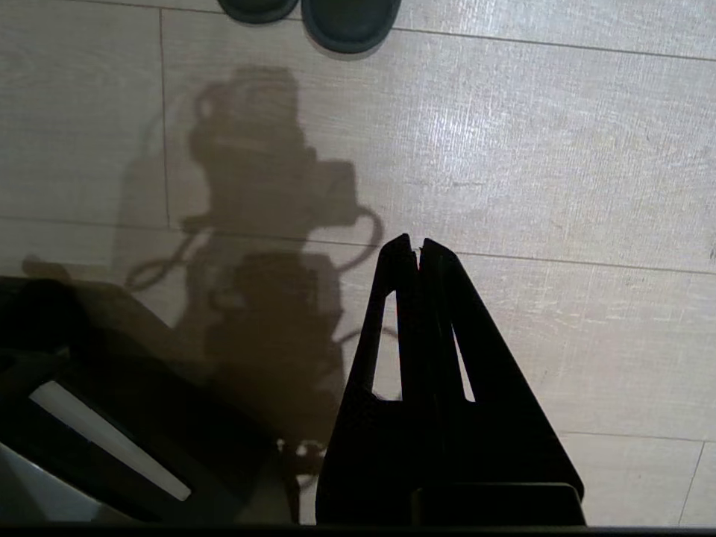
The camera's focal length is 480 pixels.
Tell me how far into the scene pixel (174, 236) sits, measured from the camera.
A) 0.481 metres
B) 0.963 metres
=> A)
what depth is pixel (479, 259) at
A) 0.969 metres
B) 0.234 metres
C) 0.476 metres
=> C)
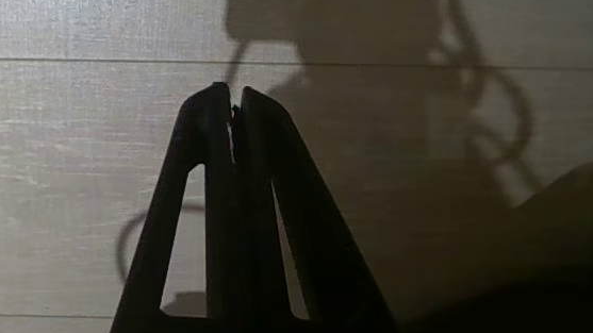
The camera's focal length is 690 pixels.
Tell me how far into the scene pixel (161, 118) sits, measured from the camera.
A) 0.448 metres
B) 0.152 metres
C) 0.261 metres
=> A)
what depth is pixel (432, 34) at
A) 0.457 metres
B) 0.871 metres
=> A)
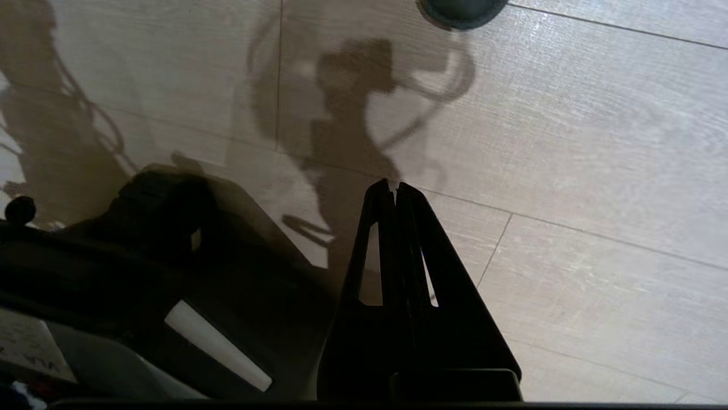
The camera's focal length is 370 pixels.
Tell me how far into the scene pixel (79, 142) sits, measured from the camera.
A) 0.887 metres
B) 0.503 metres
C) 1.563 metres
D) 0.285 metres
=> B)
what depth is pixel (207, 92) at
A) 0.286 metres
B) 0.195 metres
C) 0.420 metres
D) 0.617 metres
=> C)
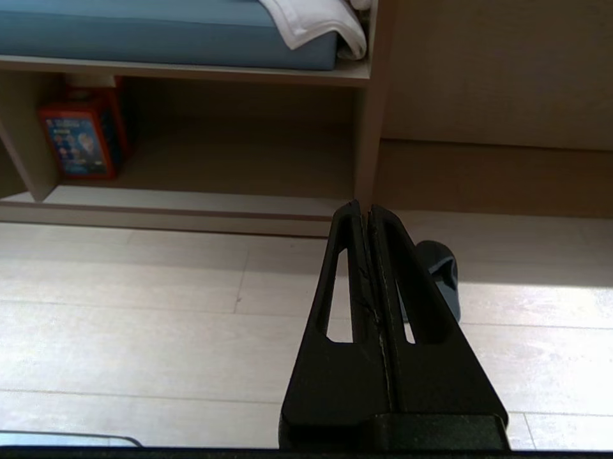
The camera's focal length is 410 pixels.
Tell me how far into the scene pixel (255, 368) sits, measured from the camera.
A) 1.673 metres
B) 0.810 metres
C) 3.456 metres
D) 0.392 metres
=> B)
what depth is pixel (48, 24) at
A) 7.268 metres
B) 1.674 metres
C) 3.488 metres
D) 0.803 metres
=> D)
